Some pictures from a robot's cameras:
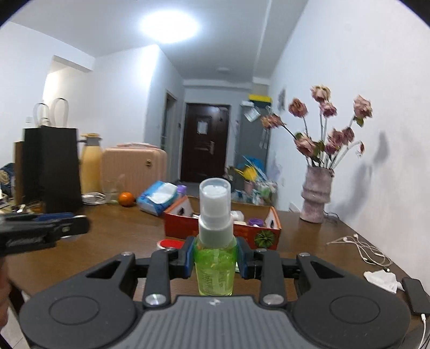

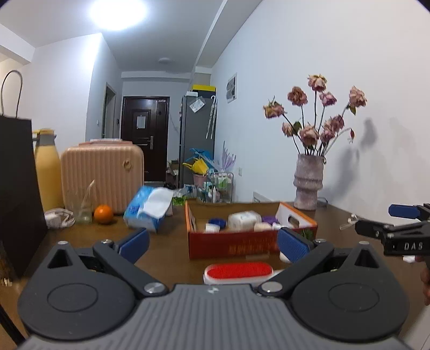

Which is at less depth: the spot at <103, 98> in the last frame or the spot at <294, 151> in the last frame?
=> the spot at <294, 151> in the last frame
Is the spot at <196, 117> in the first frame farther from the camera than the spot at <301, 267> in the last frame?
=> yes
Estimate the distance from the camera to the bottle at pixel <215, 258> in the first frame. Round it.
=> 5 in
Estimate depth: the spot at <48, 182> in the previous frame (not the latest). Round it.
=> 18 in
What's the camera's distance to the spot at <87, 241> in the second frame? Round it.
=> 17 in
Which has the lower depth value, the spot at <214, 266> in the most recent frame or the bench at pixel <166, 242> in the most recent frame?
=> the spot at <214, 266> in the most recent frame
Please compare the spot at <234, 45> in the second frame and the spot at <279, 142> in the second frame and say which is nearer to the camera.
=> the spot at <279, 142> in the second frame
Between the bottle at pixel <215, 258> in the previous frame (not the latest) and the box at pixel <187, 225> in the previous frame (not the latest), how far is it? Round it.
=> 17 in
